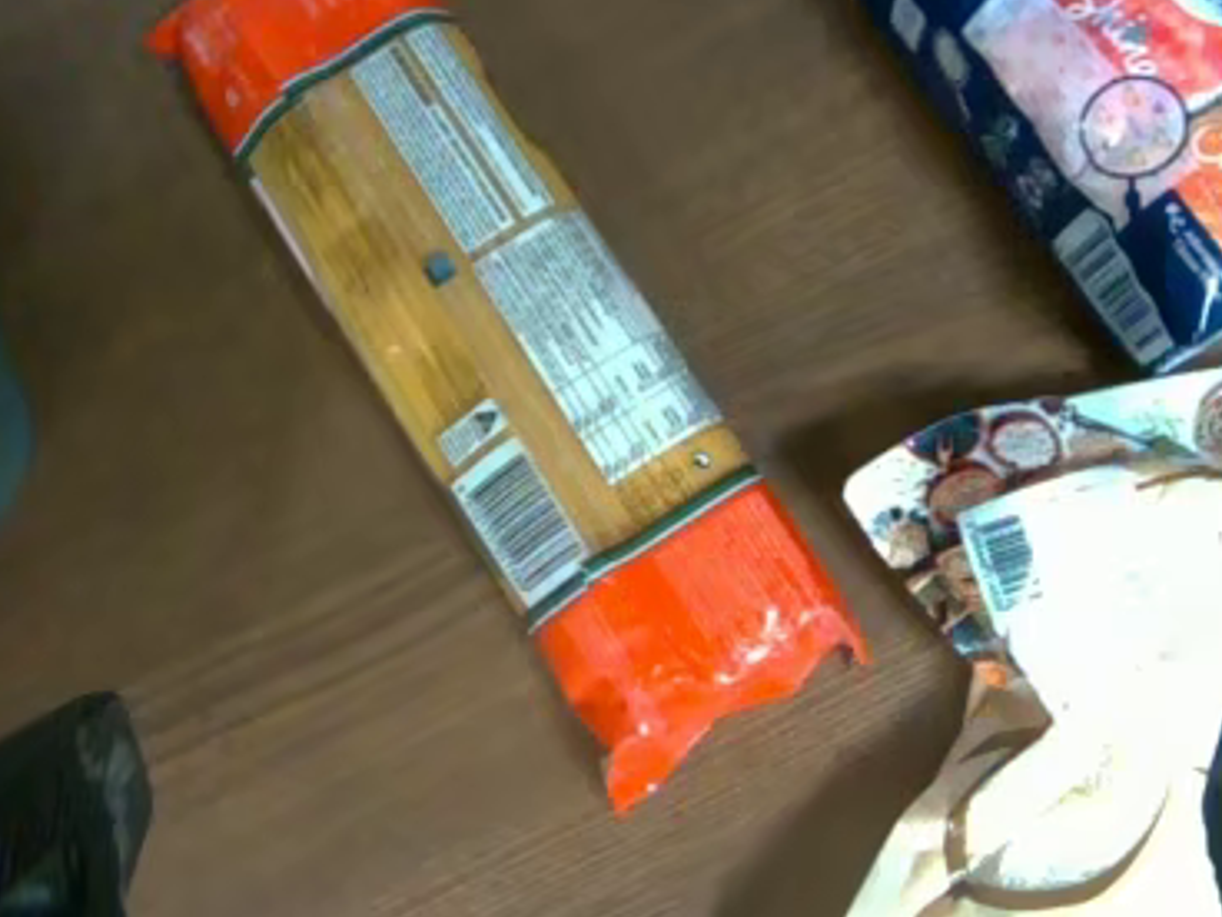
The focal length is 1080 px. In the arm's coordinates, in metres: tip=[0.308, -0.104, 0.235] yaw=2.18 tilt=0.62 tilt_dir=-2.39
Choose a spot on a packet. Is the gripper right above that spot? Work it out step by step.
Packet: at (669, 589)
Spot straight below the gripper: (758, 621)
Error right in the image ≈ -0.025 m
Error up in the image ≈ 0.009 m
Image right, in the arm's axes = (cos(yaw), sin(yaw)) = (cos(2.18), sin(2.18)) = (-0.572, 0.820)
Image up, in the arm's axes = (-sin(yaw), cos(yaw)) = (-0.820, -0.572)
Move = error right * image right + error up * image up = -0.025 * (-0.572, 0.820) + 0.009 * (-0.820, -0.572) = (0.007, -0.026) m
Goal = tip + move = (0.308, -0.104) + (0.007, -0.026) = (0.315, -0.130) m
Length of the move = sqrt(0.007^2 + (-0.026)^2) = 0.027 m
Lined up (within 0.02 m)? 0.027 >= 0.02, so no
